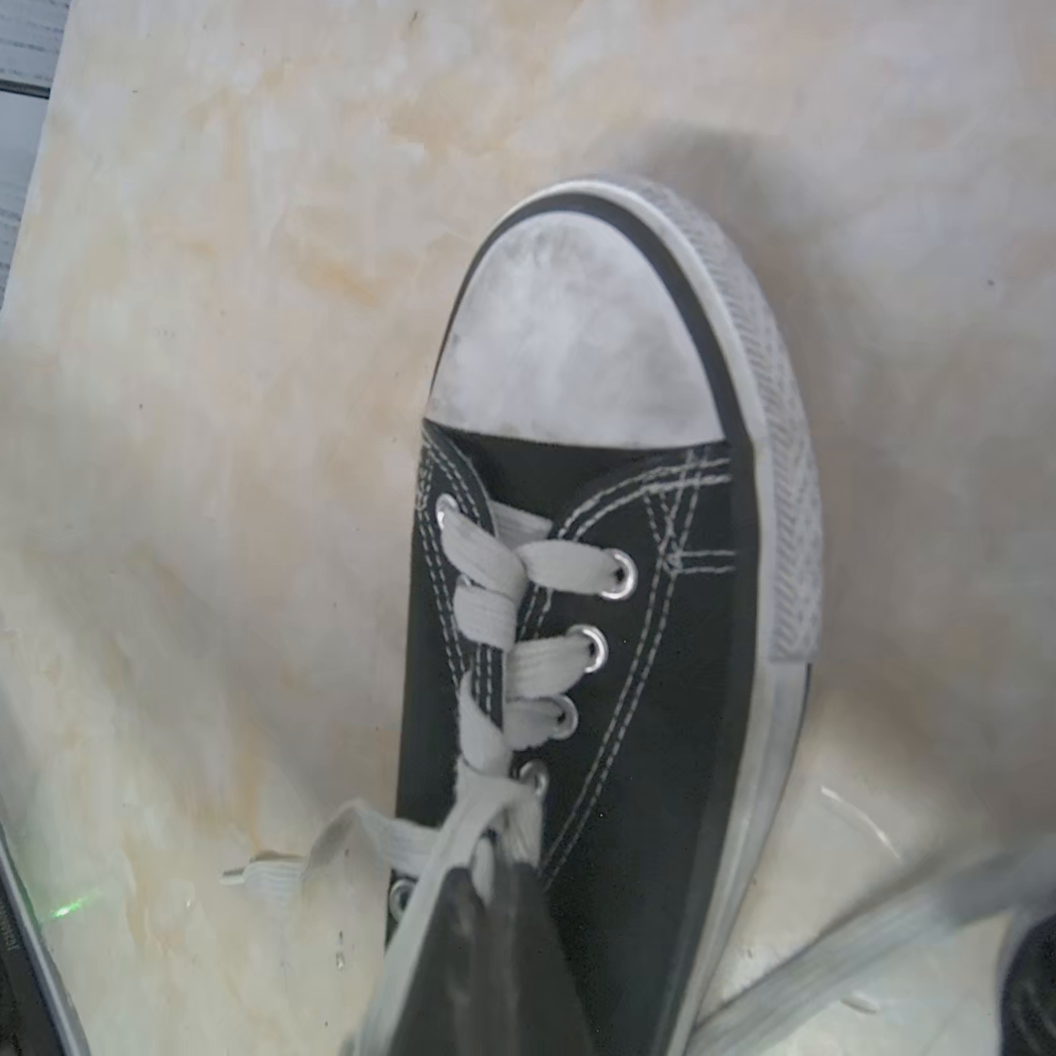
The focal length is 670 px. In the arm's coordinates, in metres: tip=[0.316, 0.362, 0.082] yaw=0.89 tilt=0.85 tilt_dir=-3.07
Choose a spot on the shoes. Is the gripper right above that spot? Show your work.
Shoes: pixel (623, 585)
Going straight down, the gripper lands at: (613, 810)
Offset right in the picture ≈ 0.003 m
Offset up in the picture ≈ 0.039 m
Picture right, in the arm's axes = (cos(yaw), sin(yaw)) = (cos(0.89), sin(0.89)) = (0.629, 0.777)
Picture up, in the arm's axes = (-sin(yaw), cos(yaw)) = (-0.777, 0.629)
Move = offset right * picture right + offset up * picture up = 0.003 * (0.629, 0.777) + 0.039 * (-0.777, 0.629) = (-0.028, 0.027) m
Target = tip + move = (0.316, 0.362) + (-0.028, 0.027) = (0.288, 0.389) m
Distance to move = sqrt((-0.028)^2 + 0.027^2) = 0.039 m
Lined up (within 0.02 m)? 0.039 >= 0.02, so no
